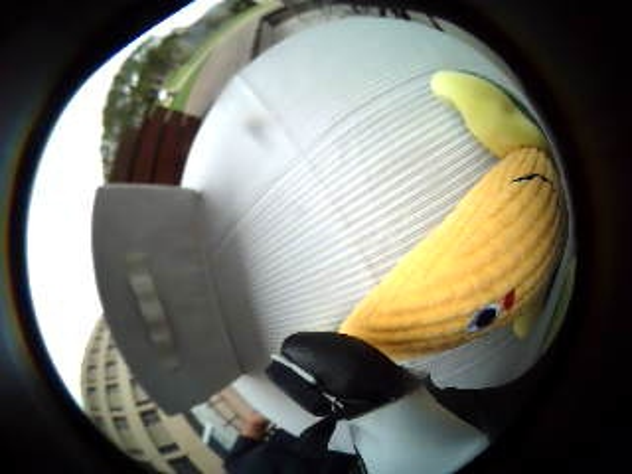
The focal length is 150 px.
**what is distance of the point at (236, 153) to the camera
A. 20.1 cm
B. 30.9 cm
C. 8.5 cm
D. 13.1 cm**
A

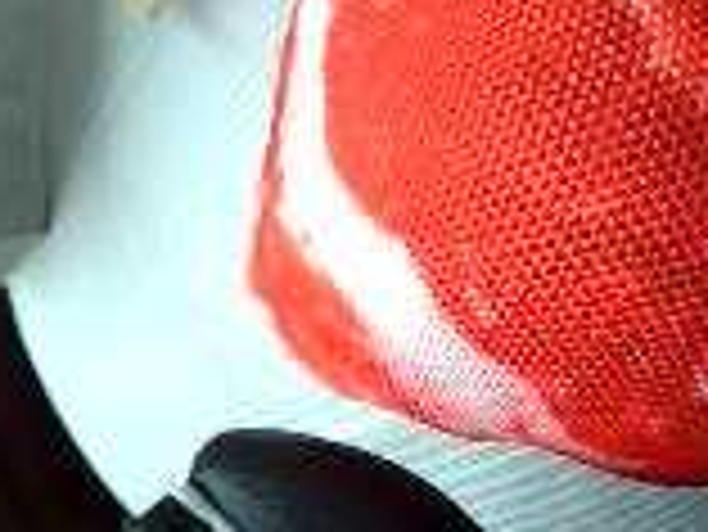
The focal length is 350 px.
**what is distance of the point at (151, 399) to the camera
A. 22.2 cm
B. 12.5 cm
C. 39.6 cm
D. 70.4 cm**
B

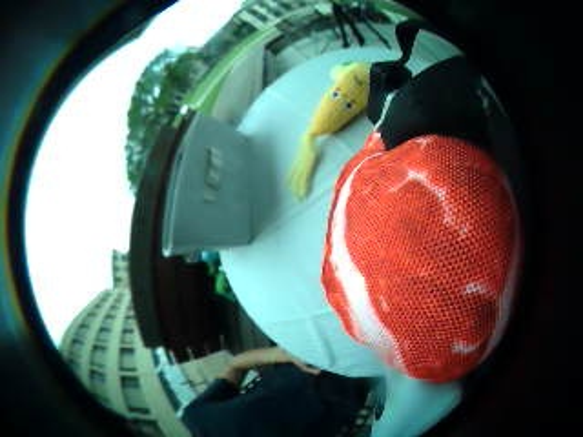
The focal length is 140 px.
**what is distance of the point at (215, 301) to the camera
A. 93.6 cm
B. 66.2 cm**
A

